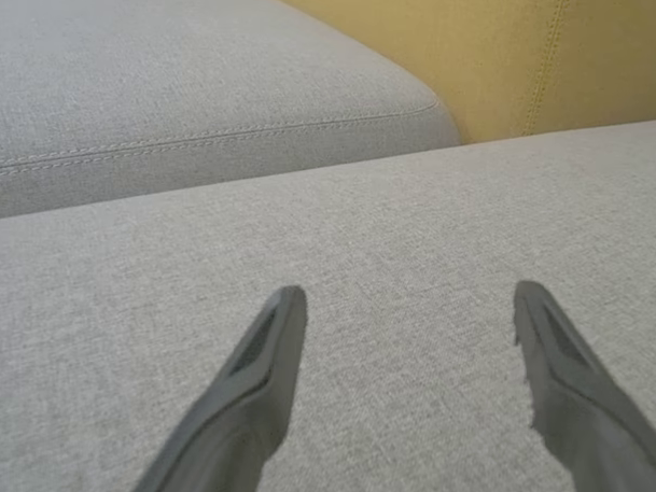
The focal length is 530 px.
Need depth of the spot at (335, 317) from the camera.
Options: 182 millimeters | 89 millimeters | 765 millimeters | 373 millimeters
182 millimeters
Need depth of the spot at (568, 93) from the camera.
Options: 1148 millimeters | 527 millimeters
527 millimeters
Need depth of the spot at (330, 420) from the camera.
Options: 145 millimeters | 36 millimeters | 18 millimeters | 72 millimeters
145 millimeters
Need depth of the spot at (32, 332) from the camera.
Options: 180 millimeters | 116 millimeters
180 millimeters
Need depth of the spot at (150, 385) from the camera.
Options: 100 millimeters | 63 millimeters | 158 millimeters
158 millimeters
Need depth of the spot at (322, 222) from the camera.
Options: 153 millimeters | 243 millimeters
243 millimeters
